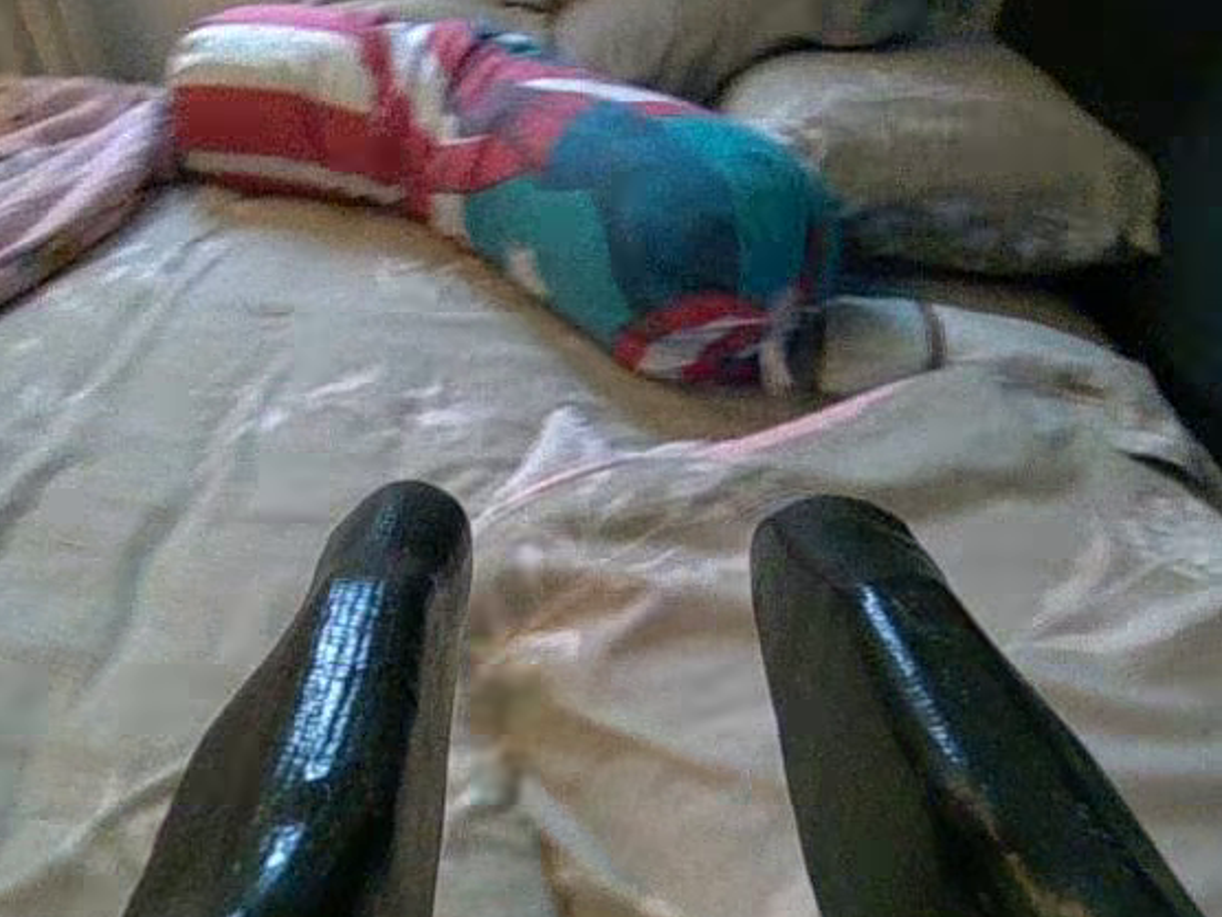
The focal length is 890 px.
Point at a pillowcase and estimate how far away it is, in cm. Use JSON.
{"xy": [675, 27], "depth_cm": 93.4}
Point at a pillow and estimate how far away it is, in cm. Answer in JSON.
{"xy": [963, 163], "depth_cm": 78.1}
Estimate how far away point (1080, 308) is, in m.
0.838
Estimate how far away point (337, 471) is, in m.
0.643
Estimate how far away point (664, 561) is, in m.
0.439
